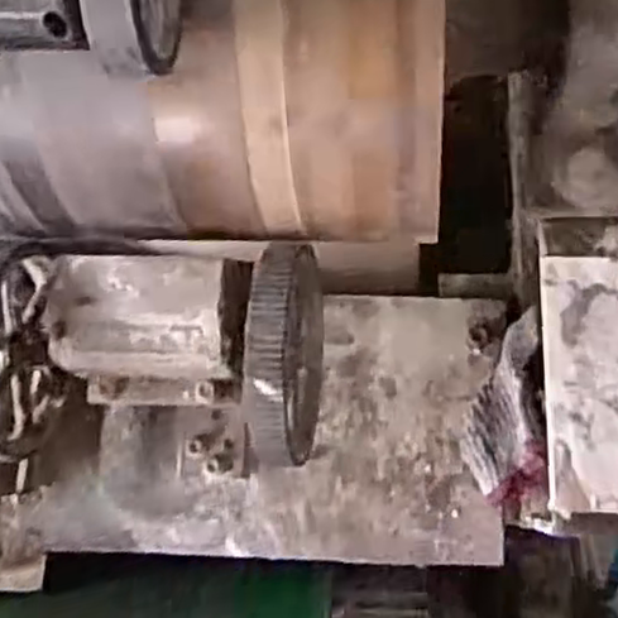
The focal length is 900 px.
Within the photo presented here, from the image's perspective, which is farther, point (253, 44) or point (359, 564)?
point (359, 564)

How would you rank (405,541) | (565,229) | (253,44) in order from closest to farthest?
(253,44)
(565,229)
(405,541)

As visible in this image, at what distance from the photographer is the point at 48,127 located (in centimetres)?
38.3

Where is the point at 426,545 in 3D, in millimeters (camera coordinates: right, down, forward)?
(71, 137, 549)

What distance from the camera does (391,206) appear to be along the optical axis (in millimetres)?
401

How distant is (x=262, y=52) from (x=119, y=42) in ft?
0.23

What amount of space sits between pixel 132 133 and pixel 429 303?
0.25 metres

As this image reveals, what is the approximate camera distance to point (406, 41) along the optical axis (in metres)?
0.35

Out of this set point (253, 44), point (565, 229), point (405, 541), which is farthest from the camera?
point (405, 541)

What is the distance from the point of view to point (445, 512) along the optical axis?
0.55 m

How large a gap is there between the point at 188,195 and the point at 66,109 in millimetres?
65

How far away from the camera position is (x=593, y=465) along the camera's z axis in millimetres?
455

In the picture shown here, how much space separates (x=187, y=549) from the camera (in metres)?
0.56

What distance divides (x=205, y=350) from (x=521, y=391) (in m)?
0.19

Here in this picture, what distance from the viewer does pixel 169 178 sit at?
402 millimetres

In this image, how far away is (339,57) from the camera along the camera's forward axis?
1.159ft

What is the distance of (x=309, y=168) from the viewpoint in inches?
15.25

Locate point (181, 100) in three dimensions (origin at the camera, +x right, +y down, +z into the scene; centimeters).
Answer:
(-5.1, -8.6, 36.8)

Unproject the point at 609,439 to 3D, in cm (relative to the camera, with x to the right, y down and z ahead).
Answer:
(15.3, 6.5, 45.6)

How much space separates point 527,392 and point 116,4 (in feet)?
1.05

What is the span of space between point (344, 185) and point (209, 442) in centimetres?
23.5

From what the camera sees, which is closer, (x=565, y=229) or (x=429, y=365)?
(x=565, y=229)
